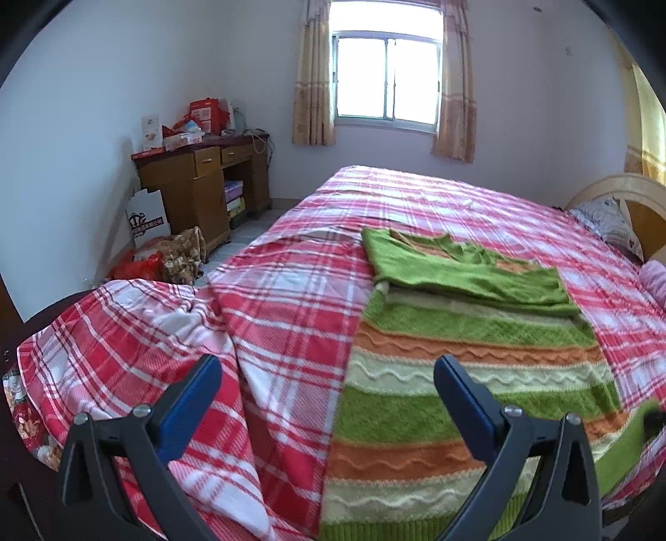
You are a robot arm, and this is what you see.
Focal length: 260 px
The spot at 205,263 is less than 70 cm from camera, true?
no

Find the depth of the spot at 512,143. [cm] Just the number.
158.6

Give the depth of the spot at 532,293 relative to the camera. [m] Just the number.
0.331

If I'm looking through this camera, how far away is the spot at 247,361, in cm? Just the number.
23.3

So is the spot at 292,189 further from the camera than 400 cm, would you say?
no

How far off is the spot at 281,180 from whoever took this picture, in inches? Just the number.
91.8

